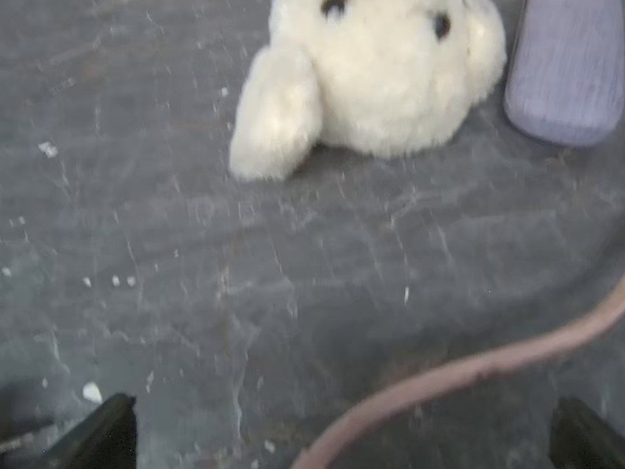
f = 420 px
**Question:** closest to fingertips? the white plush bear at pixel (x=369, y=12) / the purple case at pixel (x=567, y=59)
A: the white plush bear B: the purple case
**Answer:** A

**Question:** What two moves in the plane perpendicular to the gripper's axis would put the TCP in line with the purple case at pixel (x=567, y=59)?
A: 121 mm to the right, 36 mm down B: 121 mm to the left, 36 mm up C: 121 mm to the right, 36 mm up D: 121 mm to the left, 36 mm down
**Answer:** C

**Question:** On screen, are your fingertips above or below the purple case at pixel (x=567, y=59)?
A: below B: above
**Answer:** A

